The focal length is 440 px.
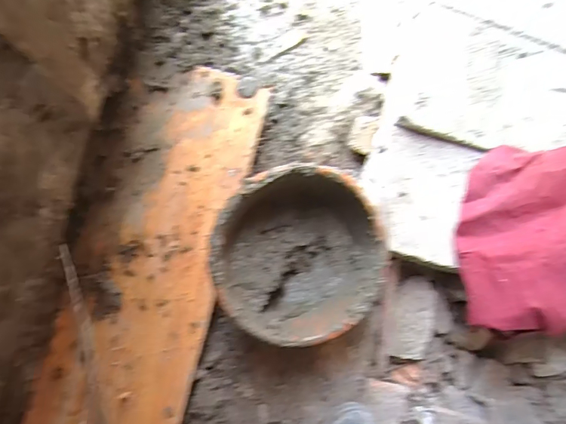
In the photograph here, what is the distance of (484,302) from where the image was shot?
640mm

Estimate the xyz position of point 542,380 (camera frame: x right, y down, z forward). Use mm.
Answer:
(510, 331, 863)

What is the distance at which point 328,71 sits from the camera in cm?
81.2

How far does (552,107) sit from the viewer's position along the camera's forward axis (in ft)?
2.356

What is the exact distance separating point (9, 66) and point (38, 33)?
6.5cm

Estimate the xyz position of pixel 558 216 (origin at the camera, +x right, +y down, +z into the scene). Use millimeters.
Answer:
(369, 6, 591)

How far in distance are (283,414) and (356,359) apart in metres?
0.161

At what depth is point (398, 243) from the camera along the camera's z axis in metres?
0.711

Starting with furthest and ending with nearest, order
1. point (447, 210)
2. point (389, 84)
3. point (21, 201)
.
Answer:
point (389, 84), point (447, 210), point (21, 201)

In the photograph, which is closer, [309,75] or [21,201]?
[21,201]

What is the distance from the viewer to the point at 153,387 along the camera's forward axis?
2.371 ft

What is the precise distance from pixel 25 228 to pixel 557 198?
2.370 feet

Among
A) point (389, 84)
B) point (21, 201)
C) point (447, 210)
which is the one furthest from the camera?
point (389, 84)

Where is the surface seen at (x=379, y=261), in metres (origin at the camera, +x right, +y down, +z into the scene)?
(0.139, 0.071, 0.631)

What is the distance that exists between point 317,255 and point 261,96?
0.920 ft

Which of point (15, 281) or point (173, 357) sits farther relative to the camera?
point (173, 357)

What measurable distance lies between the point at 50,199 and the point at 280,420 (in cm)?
52.7

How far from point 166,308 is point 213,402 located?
0.618ft

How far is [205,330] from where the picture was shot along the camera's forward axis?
711mm

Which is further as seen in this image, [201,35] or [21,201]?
[201,35]

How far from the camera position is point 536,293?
57.5cm

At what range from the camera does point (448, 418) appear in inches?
33.57

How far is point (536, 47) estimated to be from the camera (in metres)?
0.704
